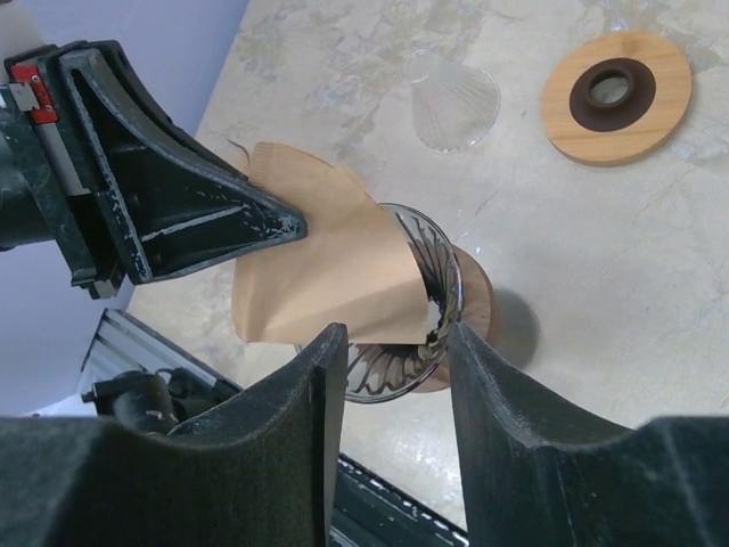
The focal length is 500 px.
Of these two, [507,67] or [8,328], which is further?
[8,328]

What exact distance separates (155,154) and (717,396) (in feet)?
1.256

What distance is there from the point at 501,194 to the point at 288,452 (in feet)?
1.369

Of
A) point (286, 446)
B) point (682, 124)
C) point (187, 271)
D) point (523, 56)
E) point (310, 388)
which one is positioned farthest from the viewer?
point (523, 56)

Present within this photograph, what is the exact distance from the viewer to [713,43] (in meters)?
0.379

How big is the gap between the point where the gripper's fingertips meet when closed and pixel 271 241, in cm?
12.6

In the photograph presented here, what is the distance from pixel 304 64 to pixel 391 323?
47.2 cm

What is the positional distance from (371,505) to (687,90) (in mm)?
445

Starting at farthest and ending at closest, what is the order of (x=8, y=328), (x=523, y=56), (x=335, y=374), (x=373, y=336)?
(x=8, y=328)
(x=523, y=56)
(x=373, y=336)
(x=335, y=374)

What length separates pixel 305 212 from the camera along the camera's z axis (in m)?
0.266

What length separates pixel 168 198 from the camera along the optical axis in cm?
23.3

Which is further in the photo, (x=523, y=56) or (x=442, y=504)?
(x=523, y=56)

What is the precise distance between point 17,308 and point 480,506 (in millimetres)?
738

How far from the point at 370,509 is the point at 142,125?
38.2 centimetres

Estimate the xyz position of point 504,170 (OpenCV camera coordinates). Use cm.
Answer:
(13.1, -9.7, 45.7)

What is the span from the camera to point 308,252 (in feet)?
0.910

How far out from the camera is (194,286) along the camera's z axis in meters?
0.664

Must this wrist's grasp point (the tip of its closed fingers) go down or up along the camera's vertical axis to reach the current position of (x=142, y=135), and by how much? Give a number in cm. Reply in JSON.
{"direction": "up", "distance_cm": 7.4}

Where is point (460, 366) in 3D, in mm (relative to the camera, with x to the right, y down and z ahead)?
(23, 22, 118)

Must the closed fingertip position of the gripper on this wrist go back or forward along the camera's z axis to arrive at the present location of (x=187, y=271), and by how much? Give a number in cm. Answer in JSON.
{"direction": "forward", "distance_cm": 9.7}

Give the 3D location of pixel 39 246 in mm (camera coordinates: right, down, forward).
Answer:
(-416, -34, 664)

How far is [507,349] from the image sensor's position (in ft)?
1.375

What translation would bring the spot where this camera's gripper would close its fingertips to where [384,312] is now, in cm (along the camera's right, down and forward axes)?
(0.2, 0.5, 13.2)

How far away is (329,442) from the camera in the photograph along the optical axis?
112mm

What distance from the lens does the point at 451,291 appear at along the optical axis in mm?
266

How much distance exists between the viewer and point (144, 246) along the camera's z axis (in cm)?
23.3

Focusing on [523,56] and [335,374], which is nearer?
[335,374]
